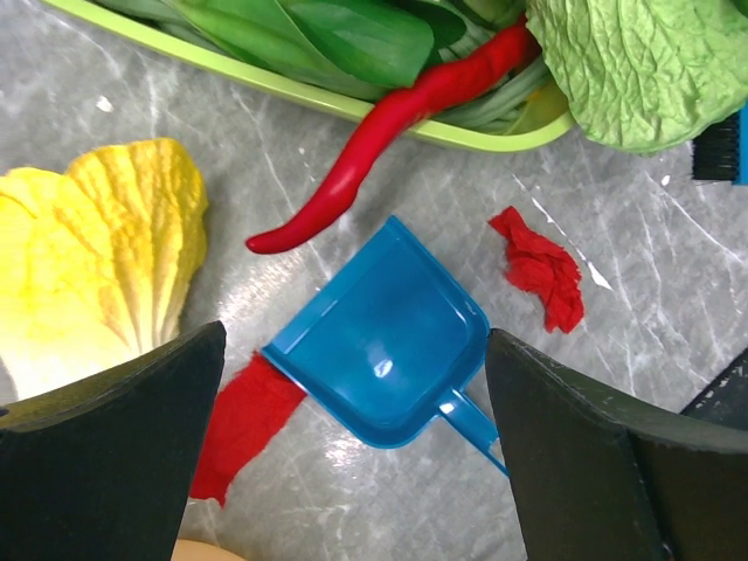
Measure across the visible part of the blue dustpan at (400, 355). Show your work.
Actual size ≈ 15.3 cm
Endpoints: (327, 284), (493, 444)
Size in the image = sqrt((493 - 327)^2 + (444 - 284)^2) = 231 px
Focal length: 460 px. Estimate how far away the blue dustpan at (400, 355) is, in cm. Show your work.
Depth = focal length * actual size / size in the image = 460 * 15.3 / 231 = 30.5 cm
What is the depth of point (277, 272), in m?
0.313
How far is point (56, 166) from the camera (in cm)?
30.3
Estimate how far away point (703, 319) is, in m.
0.333
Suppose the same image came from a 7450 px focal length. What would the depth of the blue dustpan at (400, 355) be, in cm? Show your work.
Depth = focal length * actual size / size in the image = 7450 * 15.3 / 231 = 493.4 cm
